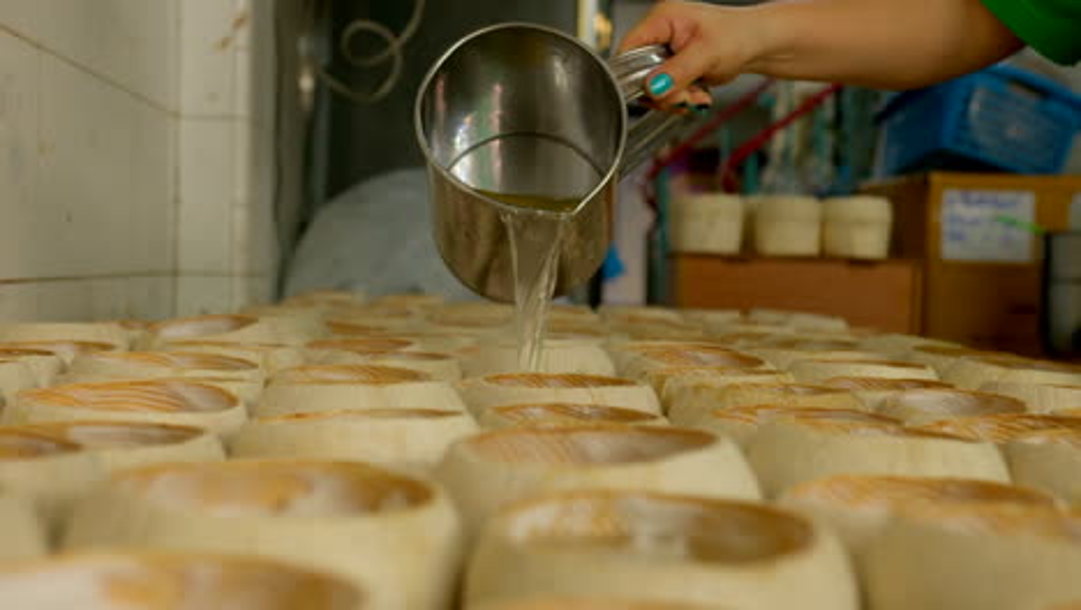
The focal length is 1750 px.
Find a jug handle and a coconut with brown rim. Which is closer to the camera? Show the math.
Jug handle: pixel (634, 93), depth ~ 104.0 cm
Coconut with brown rim: pixel (590, 465), depth ~ 65.6 cm
Depths: 65.6 < 104.0
Closer to the camera: coconut with brown rim
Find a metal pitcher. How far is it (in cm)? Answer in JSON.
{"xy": [530, 146], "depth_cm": 103.3}
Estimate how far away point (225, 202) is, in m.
1.526
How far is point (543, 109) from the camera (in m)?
1.027
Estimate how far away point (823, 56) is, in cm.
120.5
